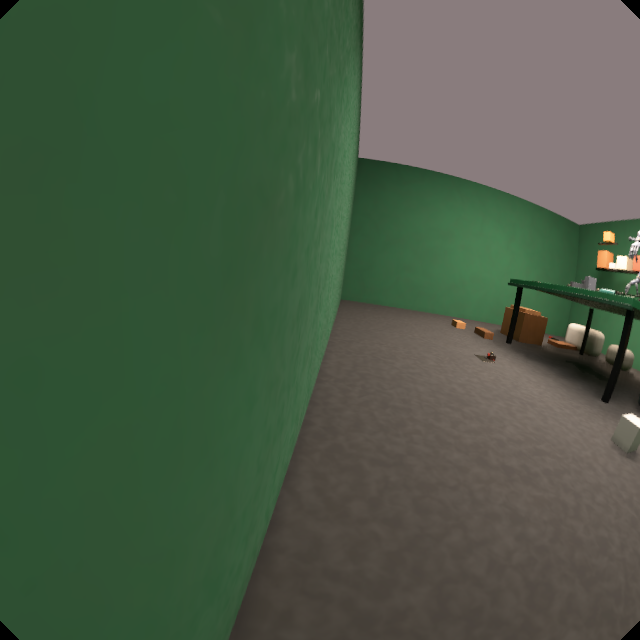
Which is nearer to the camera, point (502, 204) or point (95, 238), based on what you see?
point (95, 238)

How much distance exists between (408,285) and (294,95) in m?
4.129

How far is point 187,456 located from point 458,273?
4.555m

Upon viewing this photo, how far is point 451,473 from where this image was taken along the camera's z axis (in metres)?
0.632

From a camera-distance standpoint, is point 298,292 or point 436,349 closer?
point 298,292

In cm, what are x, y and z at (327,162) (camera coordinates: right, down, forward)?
(1.8, -37.1, 54.8)

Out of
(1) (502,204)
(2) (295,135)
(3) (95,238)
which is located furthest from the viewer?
(1) (502,204)

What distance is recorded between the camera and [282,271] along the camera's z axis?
1.068 ft

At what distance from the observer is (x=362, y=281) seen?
163.36 inches

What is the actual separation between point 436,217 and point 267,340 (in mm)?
4342

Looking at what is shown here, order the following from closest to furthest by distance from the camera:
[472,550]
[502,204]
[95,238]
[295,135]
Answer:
[95,238]
[295,135]
[472,550]
[502,204]

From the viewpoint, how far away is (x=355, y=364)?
1475 mm

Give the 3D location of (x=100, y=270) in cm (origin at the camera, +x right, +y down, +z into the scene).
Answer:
(-7.6, -1.7, 6.8)

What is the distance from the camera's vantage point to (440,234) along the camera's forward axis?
384.3 cm

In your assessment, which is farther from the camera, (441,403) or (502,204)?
(502,204)

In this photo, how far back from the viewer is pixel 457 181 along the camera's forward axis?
3.611 metres

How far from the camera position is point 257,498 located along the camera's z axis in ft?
1.084

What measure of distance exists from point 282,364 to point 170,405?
28.8 cm

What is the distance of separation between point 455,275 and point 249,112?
4474mm

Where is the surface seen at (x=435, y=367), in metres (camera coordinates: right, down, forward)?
(0.734, 0.302, 1.556)

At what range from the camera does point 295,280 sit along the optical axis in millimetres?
415

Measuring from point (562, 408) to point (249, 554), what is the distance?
1659 millimetres

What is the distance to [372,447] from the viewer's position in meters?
0.759
